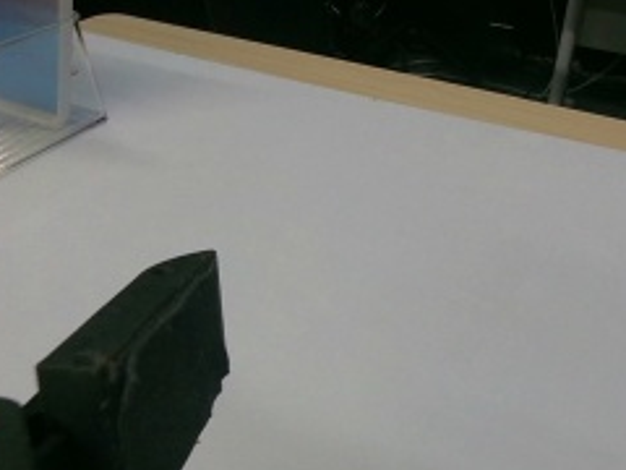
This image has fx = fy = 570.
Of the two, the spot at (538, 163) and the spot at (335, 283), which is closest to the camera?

The spot at (335, 283)

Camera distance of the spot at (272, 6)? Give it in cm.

168.2 cm

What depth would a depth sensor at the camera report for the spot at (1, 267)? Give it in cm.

30.8 cm

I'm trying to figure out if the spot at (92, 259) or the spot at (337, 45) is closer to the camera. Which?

The spot at (92, 259)

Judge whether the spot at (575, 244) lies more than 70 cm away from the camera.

No

